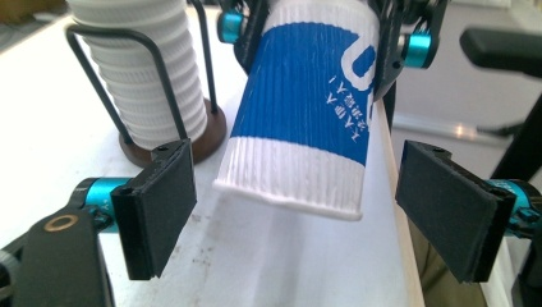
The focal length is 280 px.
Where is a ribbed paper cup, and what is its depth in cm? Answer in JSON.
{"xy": [294, 160], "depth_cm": 10.1}
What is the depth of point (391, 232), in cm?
22.0
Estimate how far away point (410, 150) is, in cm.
9.9
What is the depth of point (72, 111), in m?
0.317
